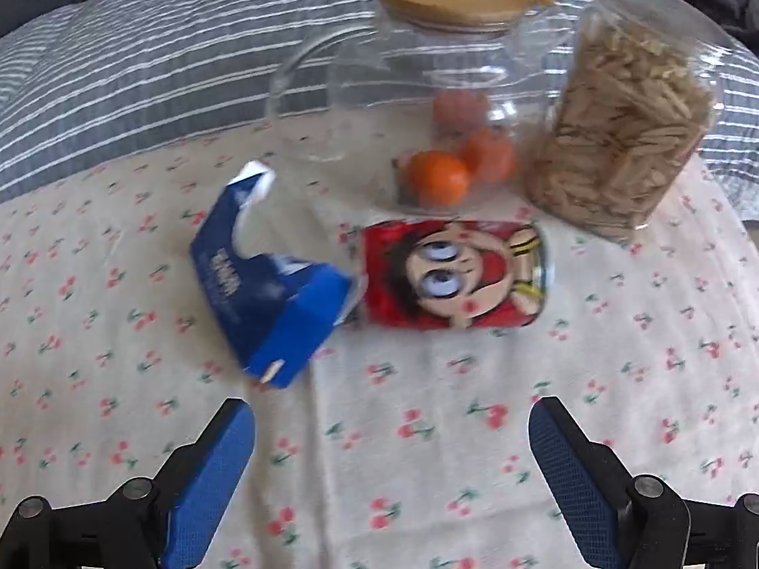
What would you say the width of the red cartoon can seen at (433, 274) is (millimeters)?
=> 50 millimeters
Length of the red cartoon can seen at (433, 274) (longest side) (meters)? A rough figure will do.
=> 0.08 meters
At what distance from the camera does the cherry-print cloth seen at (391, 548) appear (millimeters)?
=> 159 millimeters
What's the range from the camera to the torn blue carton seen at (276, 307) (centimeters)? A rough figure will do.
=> 17 centimeters
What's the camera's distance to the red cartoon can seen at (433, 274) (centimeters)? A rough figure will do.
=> 17 centimeters
